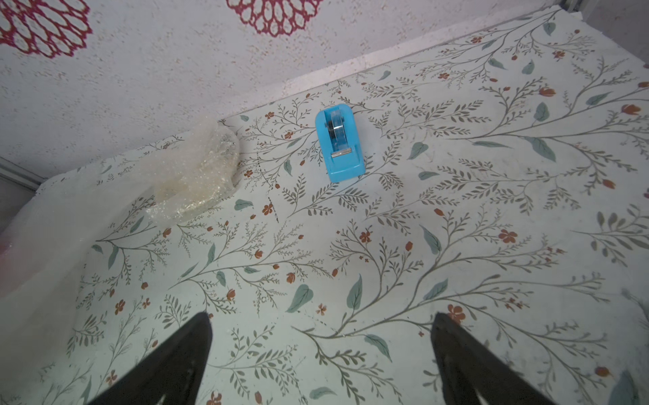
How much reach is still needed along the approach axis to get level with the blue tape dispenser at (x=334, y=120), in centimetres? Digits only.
24.8
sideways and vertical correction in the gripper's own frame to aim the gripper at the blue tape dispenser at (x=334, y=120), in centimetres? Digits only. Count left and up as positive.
(-1.4, 4.1)
